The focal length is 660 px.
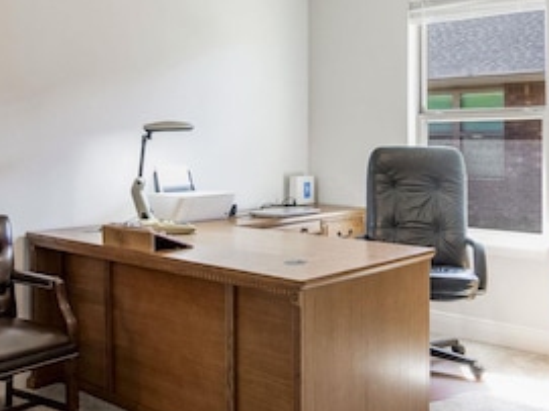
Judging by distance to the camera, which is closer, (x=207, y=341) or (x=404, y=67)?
(x=207, y=341)

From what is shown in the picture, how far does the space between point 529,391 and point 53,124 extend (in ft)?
8.68

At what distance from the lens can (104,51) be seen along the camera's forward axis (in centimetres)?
351

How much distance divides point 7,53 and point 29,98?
230 millimetres

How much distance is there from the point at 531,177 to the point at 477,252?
72 cm

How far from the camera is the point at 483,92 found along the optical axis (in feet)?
12.8

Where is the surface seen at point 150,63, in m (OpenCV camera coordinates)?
(-0.69, -0.81, 3.72)

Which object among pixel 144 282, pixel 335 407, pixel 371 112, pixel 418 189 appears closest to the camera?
pixel 335 407

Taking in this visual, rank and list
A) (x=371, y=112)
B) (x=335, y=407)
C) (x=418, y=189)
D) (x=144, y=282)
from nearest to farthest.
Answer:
(x=335, y=407)
(x=144, y=282)
(x=418, y=189)
(x=371, y=112)

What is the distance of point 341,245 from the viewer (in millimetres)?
2783

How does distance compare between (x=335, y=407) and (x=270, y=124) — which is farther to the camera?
(x=270, y=124)

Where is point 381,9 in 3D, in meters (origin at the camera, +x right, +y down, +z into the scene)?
(0.71, -1.29, 4.21)

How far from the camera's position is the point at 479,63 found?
12.9 ft

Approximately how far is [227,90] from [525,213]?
77.1 inches

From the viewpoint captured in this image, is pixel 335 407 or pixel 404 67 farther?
pixel 404 67

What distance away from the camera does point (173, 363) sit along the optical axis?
276cm

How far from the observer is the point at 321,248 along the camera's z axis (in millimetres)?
2725

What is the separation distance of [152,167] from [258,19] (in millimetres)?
1280

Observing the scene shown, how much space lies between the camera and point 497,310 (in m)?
3.84

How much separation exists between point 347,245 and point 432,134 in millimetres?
1706

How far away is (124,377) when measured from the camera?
302 cm

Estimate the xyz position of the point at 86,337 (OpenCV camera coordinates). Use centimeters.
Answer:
(-87, 61, 323)

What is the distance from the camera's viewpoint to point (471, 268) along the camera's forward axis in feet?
11.2
